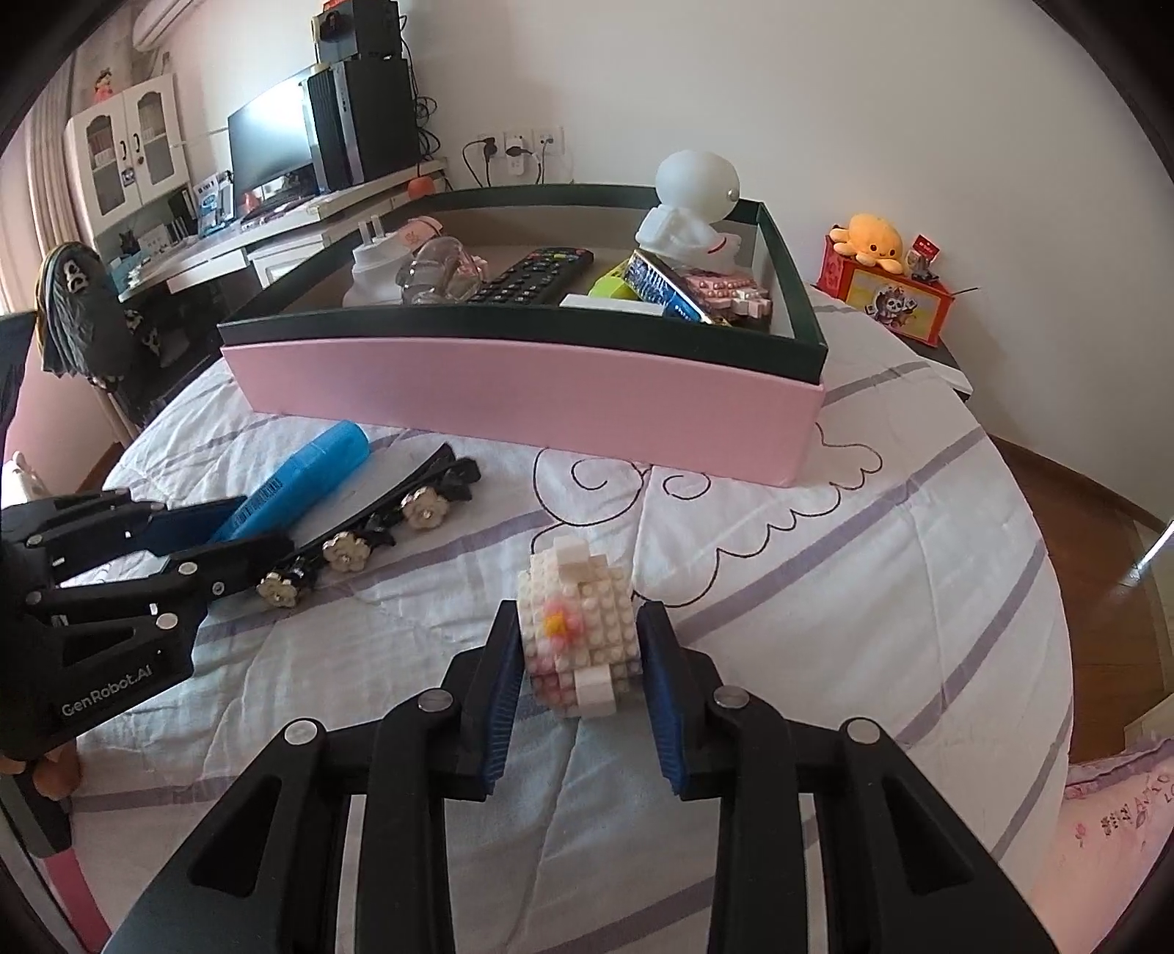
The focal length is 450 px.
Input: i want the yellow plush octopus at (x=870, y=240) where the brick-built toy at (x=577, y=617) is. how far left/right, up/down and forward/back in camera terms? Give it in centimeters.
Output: 66.8 left / 62.2 down / 64.9 back
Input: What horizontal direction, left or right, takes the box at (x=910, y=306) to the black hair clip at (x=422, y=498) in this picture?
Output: left
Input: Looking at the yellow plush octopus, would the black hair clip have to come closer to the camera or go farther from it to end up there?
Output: farther
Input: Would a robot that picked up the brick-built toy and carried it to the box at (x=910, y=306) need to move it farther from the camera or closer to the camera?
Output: farther
